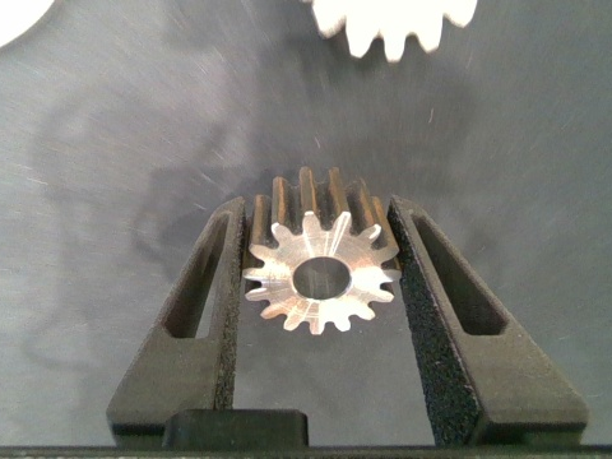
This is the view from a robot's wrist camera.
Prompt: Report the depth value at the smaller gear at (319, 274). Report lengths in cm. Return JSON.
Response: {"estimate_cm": 10.8}

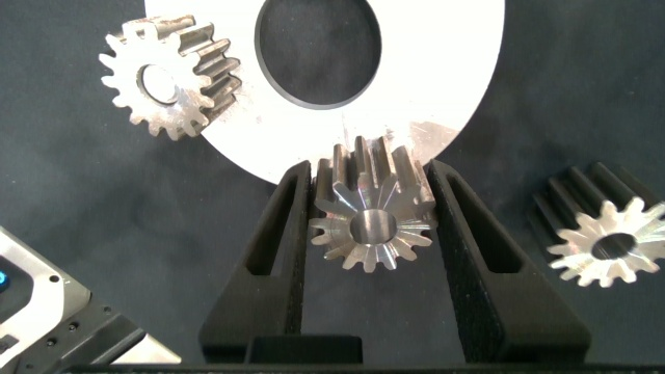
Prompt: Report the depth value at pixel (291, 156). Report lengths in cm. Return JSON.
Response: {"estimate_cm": 16.2}

